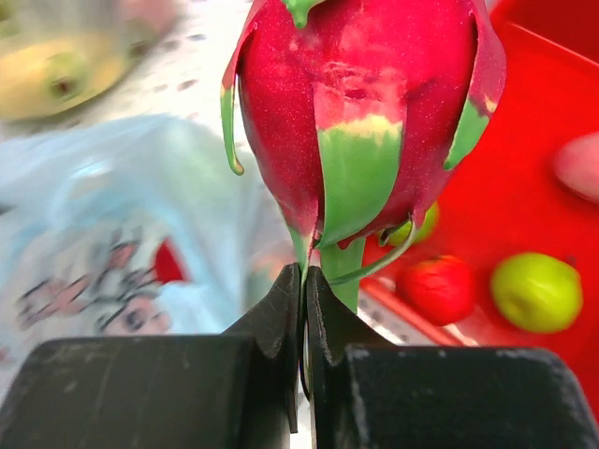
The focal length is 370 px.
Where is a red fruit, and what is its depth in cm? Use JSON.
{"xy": [439, 289], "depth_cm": 33.4}
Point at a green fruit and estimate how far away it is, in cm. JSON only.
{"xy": [535, 291], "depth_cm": 33.0}
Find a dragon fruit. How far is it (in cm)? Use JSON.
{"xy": [365, 112], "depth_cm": 9.4}
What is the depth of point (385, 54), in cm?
9.1
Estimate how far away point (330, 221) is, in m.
0.111
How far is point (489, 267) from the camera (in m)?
0.397
